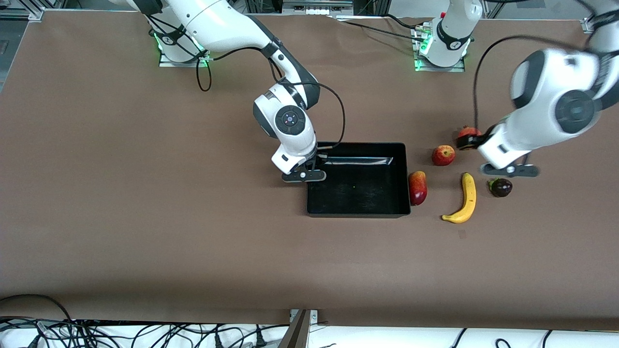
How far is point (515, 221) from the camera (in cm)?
105.8
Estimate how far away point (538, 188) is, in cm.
109.7
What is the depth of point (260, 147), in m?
1.144
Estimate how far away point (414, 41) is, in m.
1.295
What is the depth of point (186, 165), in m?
1.123
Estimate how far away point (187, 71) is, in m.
1.254
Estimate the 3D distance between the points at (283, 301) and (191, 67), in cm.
94.6
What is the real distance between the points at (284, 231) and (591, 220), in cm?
103.3
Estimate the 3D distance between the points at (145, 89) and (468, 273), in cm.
133.0
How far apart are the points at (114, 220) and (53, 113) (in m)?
0.509
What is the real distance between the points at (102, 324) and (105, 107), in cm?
76.3
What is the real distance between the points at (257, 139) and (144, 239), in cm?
50.5
